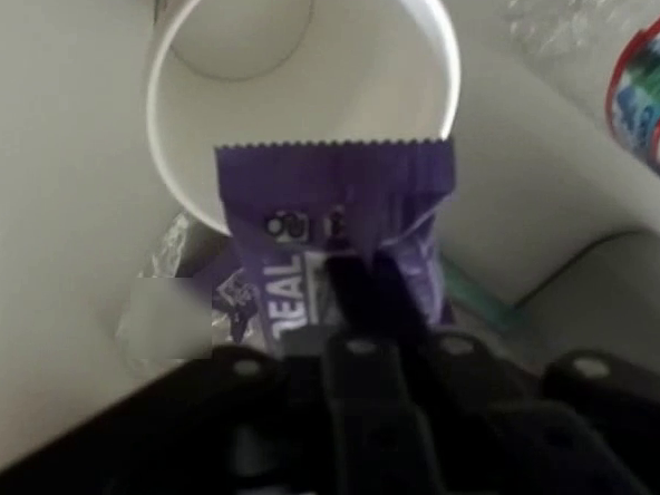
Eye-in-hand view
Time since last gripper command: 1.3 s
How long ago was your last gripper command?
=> 1.3 s
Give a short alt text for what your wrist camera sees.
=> Purple wrapper at the gripper, near a white cup
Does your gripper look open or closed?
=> It looks closed, with its dark fingers close together at the wrapper.
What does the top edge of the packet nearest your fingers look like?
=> It has a fine zigzag, saw-toothed edge.
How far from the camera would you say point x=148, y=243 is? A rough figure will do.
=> 37 cm
